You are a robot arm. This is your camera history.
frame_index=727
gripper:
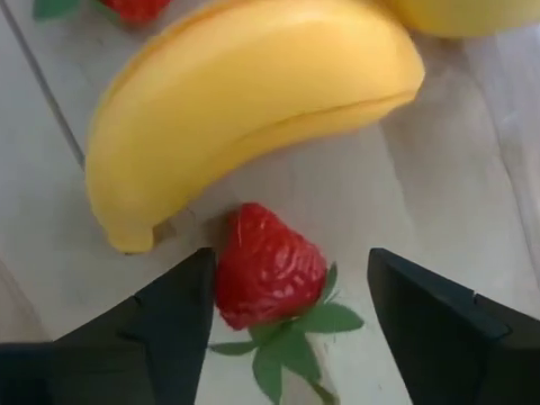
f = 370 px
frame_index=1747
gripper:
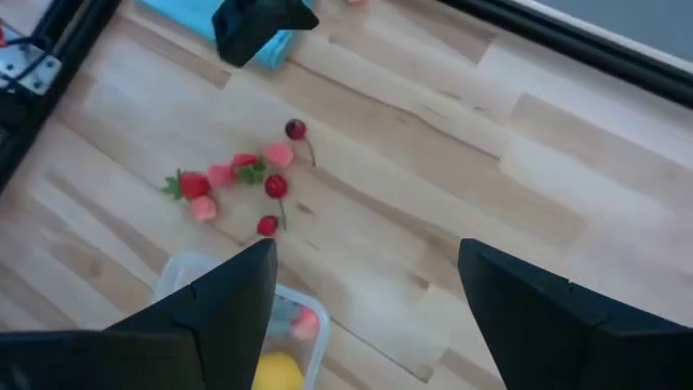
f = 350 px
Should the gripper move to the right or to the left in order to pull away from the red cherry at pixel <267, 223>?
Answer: Right
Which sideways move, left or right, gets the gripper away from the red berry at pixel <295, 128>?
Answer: Right
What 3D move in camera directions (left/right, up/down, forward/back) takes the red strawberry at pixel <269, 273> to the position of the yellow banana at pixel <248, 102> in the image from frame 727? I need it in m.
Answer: Left: 0.005 metres, up: 0.040 metres and back: 0.009 metres
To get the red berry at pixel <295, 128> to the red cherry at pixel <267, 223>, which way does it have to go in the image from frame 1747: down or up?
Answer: Down
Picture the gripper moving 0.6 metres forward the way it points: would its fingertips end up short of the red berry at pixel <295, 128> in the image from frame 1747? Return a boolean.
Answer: False
